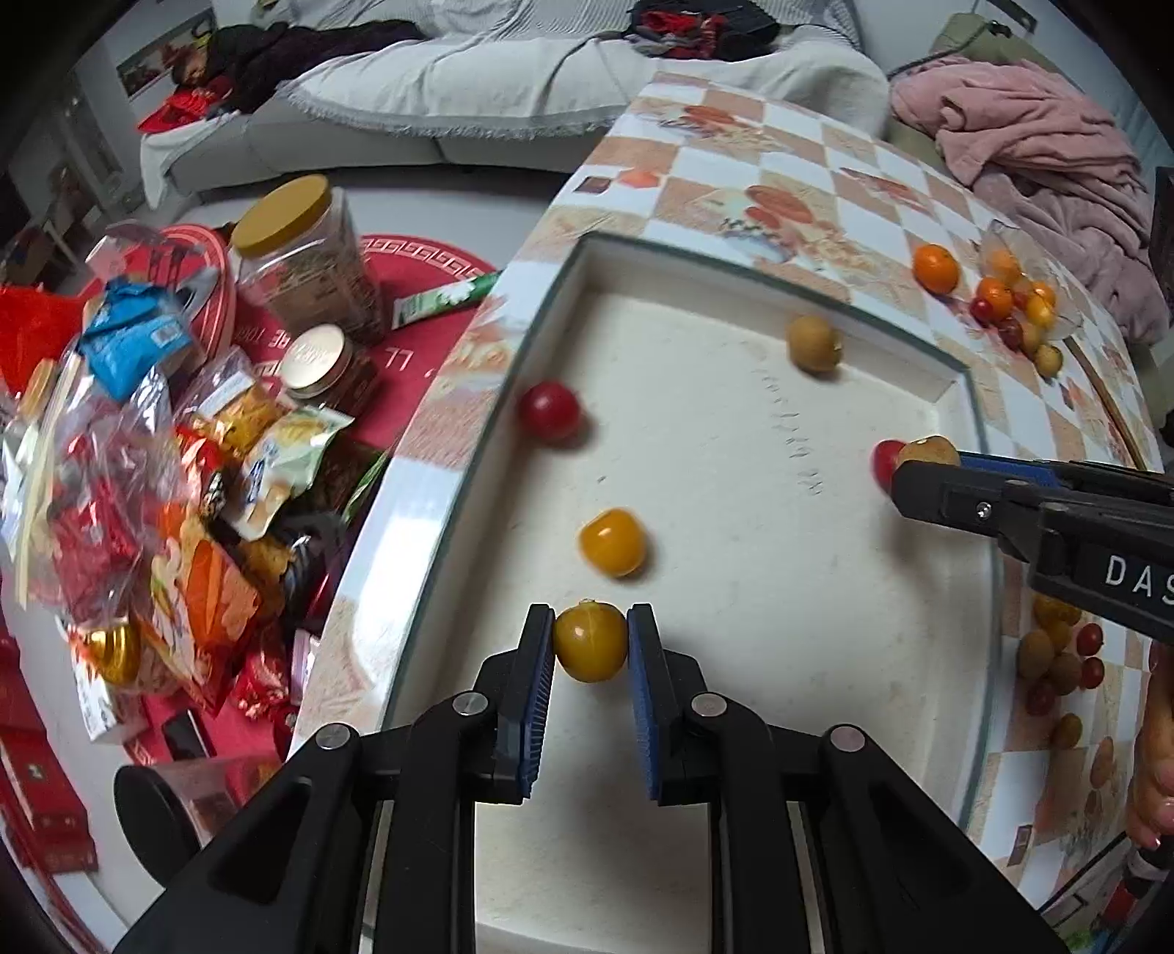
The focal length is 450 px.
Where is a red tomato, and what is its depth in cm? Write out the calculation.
Location: (549, 410)
Opposite edges: (523, 395), (577, 428)
Apparent size = sqrt((577 - 523)^2 + (428 - 395)^2) = 63 px
Actual size ≈ 2.3 cm
Depth = focal length * actual size / apparent size = 450 * 2.3 / 63 = 16.4 cm
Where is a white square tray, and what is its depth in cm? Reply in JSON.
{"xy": [946, 374], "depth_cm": 17.5}
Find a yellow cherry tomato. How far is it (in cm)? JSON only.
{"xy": [588, 641], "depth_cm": 11.0}
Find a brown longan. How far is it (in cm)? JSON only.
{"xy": [926, 450], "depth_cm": 12.5}
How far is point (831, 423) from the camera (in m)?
0.184
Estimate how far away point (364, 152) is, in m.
0.882
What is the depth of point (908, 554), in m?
0.163
